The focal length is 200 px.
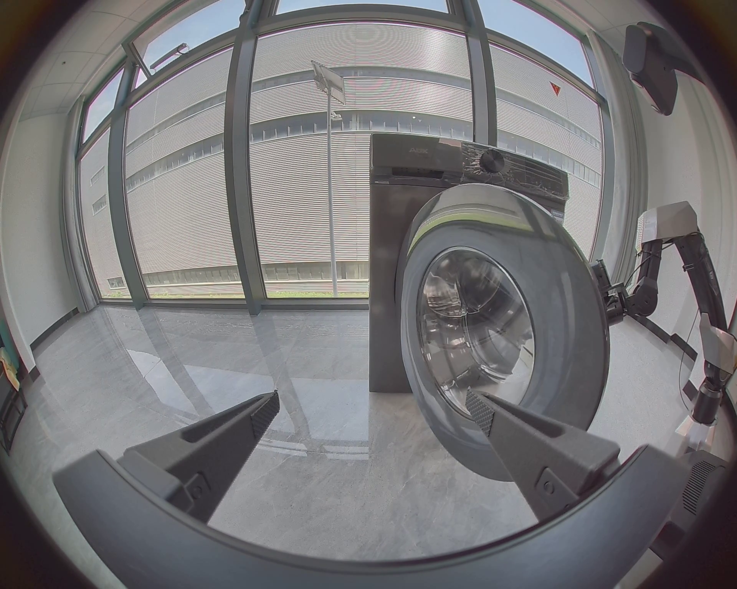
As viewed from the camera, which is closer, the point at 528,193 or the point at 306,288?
the point at 528,193

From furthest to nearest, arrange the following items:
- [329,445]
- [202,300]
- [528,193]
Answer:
[202,300] > [329,445] > [528,193]

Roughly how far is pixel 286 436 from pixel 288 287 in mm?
1019

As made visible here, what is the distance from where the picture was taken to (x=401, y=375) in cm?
67.2

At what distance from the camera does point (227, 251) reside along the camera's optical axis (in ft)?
4.010

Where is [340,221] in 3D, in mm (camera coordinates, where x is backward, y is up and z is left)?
(-1183, 450, 167)

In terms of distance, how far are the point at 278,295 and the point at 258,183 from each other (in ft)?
2.576

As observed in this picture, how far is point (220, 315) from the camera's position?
1262 mm

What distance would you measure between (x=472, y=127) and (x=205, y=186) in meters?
1.775

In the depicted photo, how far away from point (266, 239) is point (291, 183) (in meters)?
0.399

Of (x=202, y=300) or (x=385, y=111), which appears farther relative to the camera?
(x=202, y=300)

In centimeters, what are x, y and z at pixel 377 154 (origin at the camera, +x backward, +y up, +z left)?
(-39.0, 31.2, -2.2)

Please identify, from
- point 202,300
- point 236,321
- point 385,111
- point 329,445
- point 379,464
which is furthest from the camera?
point 202,300

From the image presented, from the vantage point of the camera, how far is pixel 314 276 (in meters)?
1.340

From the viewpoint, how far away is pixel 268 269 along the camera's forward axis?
51.68 inches

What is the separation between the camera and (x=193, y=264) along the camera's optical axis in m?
1.253

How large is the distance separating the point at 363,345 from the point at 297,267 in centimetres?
70.4

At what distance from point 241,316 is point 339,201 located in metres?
1.024

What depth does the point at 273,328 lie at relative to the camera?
3.752 feet

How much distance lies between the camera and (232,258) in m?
1.244

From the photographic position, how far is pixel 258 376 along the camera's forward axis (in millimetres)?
785

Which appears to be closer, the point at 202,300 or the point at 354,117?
the point at 354,117

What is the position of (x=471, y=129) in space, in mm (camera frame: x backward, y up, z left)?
(-912, 1013, -632)
